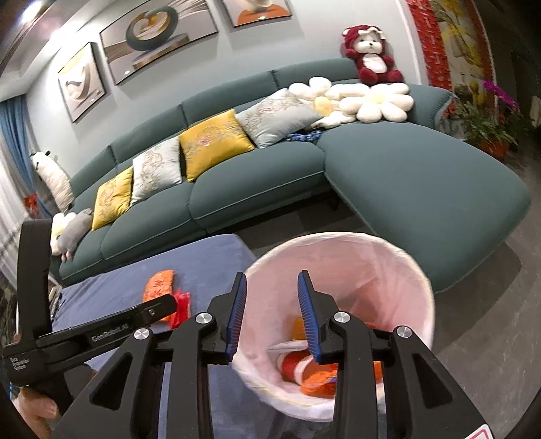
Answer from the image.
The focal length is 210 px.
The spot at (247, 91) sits 128 centimeters from the camera.
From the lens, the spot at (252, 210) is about 101 centimeters away.
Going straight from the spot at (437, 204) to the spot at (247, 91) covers 140 centimeters.
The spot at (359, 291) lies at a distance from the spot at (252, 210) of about 75 centimeters.
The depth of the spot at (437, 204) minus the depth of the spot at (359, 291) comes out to 11 centimeters.
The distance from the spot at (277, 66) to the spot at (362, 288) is 169 centimeters.
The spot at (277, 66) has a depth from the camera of 130 centimeters.
